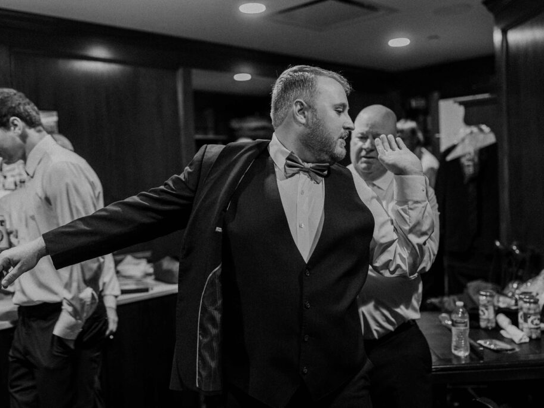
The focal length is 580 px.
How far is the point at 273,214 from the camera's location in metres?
1.50

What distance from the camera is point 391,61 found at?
17.3 feet

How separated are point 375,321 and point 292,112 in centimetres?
81

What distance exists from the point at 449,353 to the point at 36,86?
2772mm

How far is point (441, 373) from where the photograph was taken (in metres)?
2.10

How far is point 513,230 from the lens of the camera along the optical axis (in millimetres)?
3384

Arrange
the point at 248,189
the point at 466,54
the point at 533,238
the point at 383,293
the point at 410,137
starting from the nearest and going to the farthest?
the point at 248,189, the point at 383,293, the point at 533,238, the point at 410,137, the point at 466,54

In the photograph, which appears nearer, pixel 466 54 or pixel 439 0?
pixel 439 0

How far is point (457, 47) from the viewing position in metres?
4.76

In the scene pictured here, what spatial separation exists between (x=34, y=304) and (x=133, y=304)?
862 millimetres

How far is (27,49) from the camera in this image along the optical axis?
3.42 m

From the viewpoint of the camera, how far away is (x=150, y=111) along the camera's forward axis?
4053mm

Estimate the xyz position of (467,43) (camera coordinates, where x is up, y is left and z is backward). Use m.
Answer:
(1.29, -1.57, -4.60)

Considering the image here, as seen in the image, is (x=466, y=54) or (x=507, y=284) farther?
(x=466, y=54)

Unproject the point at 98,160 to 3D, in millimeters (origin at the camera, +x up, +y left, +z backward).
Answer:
(285, 1133, -3784)

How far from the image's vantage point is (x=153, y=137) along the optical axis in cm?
407

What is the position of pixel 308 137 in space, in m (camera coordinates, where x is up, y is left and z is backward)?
(0.18, -0.10, -1.59)

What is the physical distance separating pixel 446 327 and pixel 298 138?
1.44 metres

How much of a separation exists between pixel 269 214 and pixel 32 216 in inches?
50.2

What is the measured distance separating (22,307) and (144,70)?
6.97ft

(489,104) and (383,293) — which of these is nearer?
(383,293)

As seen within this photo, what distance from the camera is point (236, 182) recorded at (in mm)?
1493

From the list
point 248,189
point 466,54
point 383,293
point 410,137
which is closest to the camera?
point 248,189
